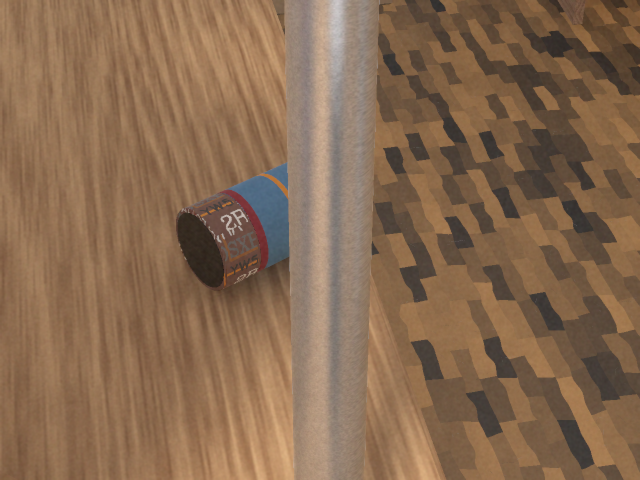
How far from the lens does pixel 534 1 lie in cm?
183.5

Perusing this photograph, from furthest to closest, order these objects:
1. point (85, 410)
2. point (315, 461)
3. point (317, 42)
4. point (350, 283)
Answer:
point (85, 410)
point (315, 461)
point (350, 283)
point (317, 42)

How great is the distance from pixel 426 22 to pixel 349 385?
1.619 meters

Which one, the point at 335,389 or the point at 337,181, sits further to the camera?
the point at 335,389

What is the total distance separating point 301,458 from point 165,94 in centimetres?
25.5

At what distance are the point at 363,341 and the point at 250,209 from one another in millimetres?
157

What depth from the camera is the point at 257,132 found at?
0.433 metres

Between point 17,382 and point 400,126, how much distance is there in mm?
1260

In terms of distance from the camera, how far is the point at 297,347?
0.671 ft

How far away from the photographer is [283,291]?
1.200 feet

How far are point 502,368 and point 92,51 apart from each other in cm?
81.9

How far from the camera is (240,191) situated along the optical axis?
0.361 m

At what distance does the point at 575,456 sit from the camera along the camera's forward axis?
44.70 inches

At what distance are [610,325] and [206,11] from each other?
2.833 feet

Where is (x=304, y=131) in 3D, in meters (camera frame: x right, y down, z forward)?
(-0.002, -0.015, 0.177)

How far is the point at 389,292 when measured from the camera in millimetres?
1316

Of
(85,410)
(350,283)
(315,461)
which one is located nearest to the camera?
(350,283)

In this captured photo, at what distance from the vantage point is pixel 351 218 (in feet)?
0.609

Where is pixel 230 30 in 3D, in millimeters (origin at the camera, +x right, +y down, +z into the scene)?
(-35, -82, 490)

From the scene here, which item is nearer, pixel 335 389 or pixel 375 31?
pixel 375 31

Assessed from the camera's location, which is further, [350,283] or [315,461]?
[315,461]

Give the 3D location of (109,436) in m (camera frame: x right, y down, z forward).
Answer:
(-0.054, 0.050, 0.321)

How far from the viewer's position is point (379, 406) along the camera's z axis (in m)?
0.329
